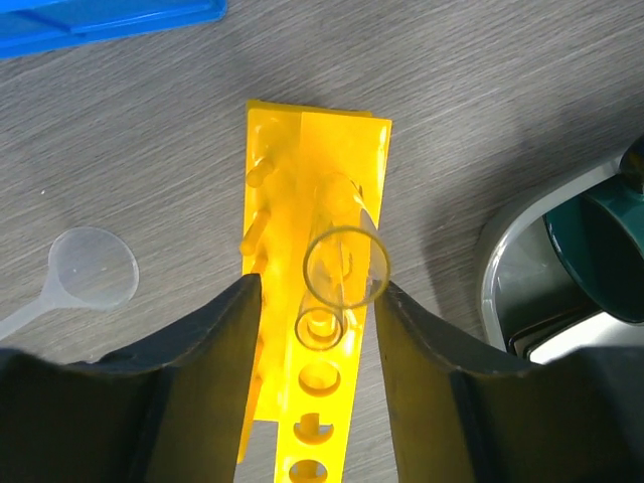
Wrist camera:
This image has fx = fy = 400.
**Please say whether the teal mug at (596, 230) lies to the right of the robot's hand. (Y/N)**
Y

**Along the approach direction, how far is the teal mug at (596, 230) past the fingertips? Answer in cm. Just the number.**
8.9

